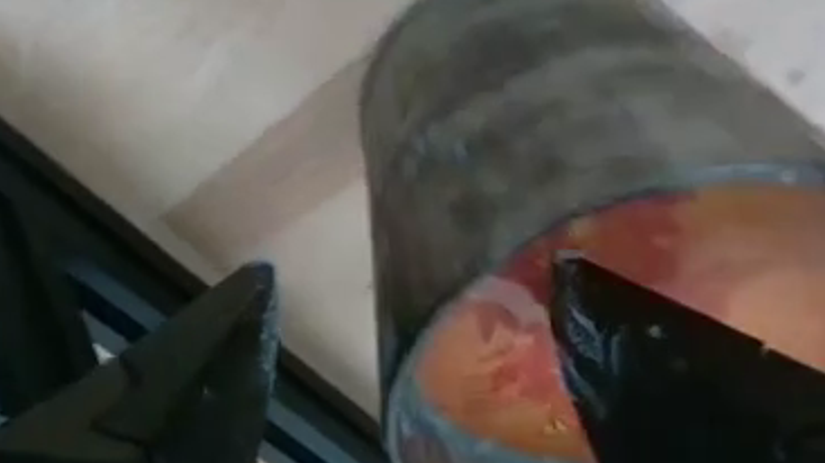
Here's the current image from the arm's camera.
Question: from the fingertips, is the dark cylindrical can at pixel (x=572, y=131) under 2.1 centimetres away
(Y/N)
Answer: N

